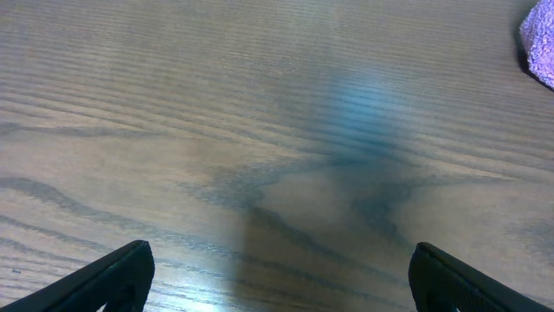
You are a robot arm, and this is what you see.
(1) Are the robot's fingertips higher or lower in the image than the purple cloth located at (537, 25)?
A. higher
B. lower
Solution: B
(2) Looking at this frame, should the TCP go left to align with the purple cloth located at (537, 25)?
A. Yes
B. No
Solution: B
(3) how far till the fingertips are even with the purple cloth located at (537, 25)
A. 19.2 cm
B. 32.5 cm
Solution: A
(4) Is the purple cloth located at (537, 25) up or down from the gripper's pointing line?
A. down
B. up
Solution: B
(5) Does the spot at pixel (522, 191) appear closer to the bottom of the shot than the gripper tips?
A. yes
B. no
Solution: B
